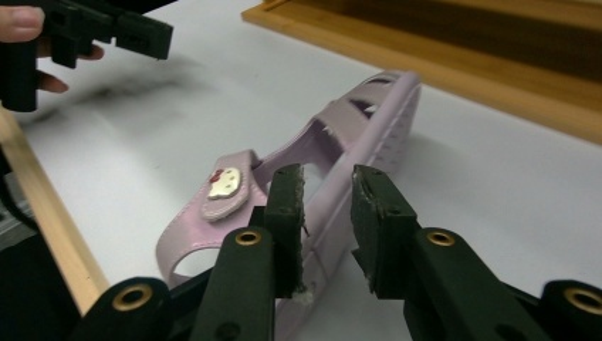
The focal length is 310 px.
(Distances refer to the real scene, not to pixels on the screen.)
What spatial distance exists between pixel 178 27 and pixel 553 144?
428mm

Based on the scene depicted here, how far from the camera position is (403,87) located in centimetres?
14.7

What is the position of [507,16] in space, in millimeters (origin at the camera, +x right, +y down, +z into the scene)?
(217, -161, 321)

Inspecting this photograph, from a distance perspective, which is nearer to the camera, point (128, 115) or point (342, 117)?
point (342, 117)

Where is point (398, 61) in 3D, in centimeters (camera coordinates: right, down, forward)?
(8.8, -9.8, 27.8)

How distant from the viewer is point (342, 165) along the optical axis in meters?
0.128

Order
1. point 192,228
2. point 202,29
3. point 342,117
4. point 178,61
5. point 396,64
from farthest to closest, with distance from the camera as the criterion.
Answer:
point 202,29
point 178,61
point 396,64
point 342,117
point 192,228

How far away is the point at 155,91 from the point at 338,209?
0.864 feet

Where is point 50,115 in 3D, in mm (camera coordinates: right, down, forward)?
(-244, -53, 299)

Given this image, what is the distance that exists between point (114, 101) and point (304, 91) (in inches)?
7.46

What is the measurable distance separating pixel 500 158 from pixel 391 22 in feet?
0.696

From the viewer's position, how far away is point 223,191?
12.0 centimetres

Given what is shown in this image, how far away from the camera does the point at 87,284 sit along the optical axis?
17.1 centimetres

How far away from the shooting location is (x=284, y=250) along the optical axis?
0.075 meters

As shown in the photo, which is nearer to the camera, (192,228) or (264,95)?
(192,228)

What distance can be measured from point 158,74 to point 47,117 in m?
0.111

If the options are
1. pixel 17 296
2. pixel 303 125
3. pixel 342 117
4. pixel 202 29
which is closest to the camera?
pixel 342 117

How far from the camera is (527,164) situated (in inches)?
7.76

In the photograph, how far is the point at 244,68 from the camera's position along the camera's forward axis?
0.318 metres

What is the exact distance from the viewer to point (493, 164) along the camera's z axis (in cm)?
20.0

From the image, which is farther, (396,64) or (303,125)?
(396,64)

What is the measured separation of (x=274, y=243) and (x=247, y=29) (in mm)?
370

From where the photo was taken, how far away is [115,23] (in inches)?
9.63
